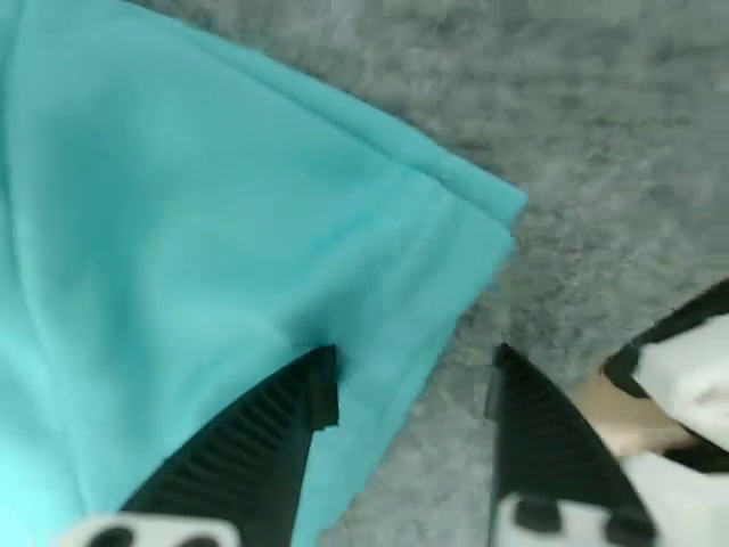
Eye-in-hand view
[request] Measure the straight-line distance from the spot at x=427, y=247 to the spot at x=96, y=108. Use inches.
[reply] 3.0 inches
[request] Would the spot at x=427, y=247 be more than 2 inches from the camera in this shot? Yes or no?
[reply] yes
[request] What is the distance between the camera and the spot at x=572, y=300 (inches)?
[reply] 4.8 inches
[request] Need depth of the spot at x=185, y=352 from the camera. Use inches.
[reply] 4.7 inches
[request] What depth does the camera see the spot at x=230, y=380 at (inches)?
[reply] 4.8 inches
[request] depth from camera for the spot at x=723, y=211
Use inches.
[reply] 4.4 inches
